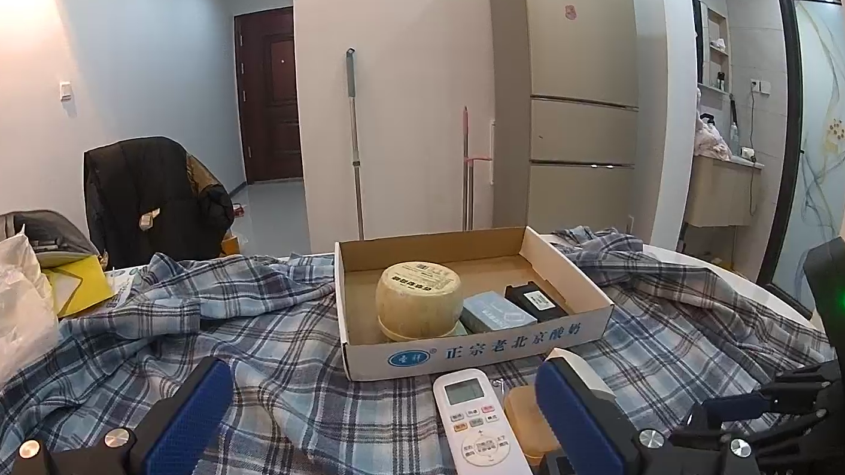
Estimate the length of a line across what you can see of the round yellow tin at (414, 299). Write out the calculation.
True size ≈ 6.9 cm
Endpoints: (375, 304), (462, 295)
Size in pixels = √((462 − 375)² + (304 − 295)²) = 87 px
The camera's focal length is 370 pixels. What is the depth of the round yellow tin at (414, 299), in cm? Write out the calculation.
Distance from the camera = focal length × true size ÷ size in pixels = 370 × 6.9 ÷ 87 = 29.3 cm
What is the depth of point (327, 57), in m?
1.531
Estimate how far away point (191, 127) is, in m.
2.835
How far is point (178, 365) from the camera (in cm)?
28.7
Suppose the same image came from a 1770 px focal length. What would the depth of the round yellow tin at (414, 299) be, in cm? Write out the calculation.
Distance from the camera = focal length × true size ÷ size in pixels = 1770 × 6.9 ÷ 87 = 140.4 cm
